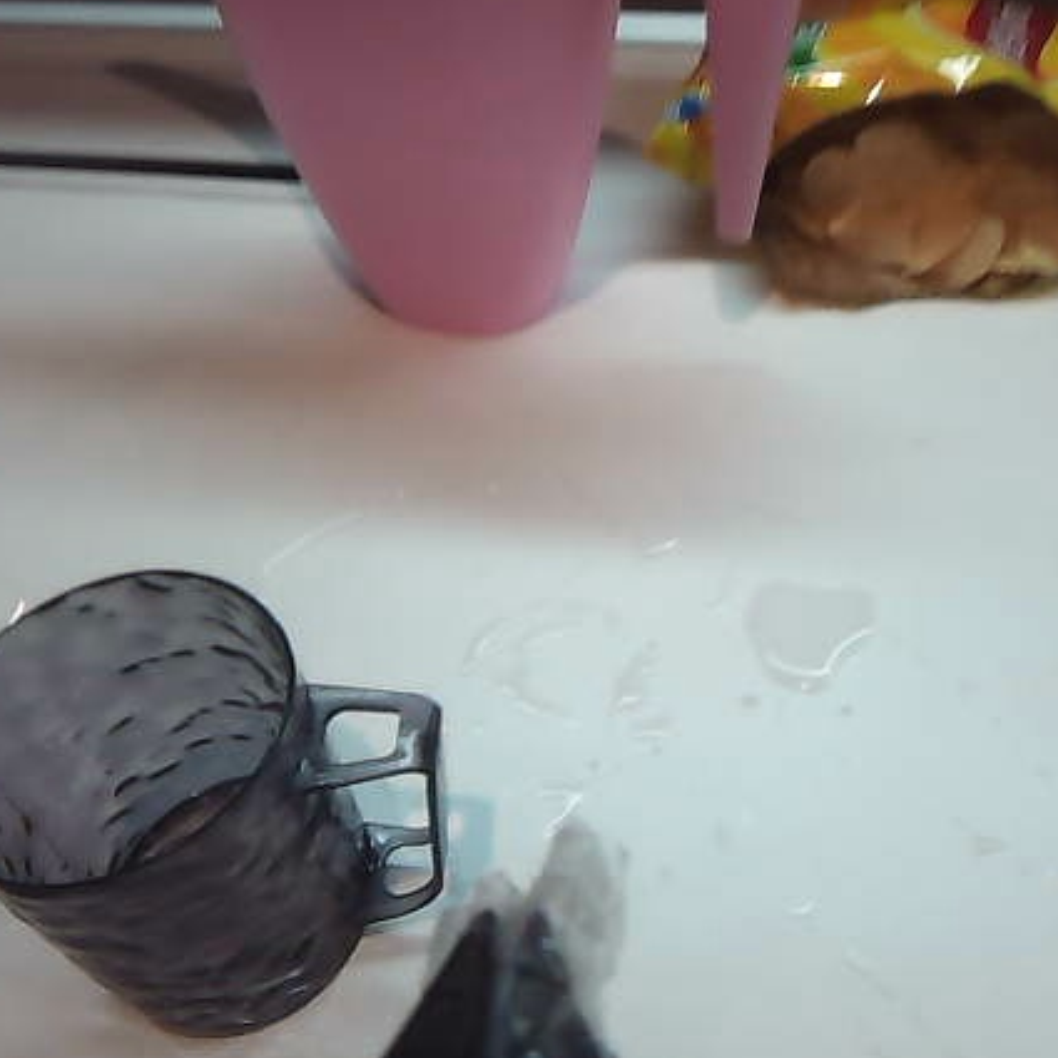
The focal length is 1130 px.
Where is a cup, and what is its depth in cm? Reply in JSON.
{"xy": [135, 782], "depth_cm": 30.2}
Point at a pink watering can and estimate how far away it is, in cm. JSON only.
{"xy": [421, 38], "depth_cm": 34.7}
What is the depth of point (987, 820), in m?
0.319
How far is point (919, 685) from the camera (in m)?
0.348
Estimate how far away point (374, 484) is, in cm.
41.3
